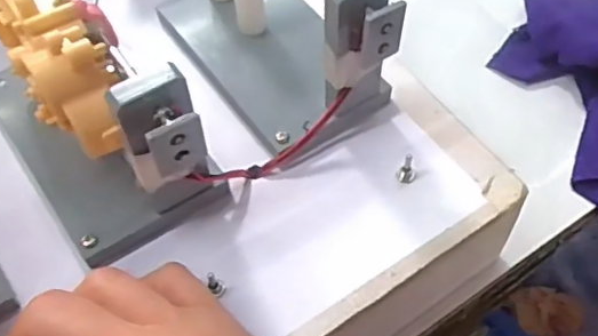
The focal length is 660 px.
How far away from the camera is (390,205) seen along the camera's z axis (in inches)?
12.09

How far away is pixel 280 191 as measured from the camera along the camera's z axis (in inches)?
12.27

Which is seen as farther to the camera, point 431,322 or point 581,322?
point 581,322

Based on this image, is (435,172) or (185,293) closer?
(185,293)

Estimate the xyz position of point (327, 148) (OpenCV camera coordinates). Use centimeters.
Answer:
(1.4, -1.0, 32.2)

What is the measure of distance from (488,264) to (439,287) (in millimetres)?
41

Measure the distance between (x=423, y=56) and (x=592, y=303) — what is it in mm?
549

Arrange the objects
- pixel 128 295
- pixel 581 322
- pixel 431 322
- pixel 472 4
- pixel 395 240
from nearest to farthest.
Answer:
pixel 128 295, pixel 395 240, pixel 431 322, pixel 472 4, pixel 581 322

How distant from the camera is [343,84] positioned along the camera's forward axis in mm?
305

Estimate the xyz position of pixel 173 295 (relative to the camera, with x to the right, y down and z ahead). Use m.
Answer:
(-0.047, 0.049, 0.257)

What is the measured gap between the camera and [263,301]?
0.919 ft

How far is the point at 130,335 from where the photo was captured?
234mm

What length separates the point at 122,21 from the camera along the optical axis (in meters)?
0.384

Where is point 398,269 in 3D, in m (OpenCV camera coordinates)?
(0.044, 0.044, 0.286)

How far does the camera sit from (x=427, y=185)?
0.311 metres

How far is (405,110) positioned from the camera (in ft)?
1.103

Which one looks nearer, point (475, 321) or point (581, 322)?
point (475, 321)

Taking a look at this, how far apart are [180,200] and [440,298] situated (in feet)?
0.469

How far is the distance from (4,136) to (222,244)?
0.121 metres

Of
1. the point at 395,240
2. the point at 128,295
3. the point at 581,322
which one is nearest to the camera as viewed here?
the point at 128,295

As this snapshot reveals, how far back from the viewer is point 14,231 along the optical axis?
12.01 inches

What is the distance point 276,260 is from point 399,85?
11.9 cm

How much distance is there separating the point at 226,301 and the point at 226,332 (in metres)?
0.029
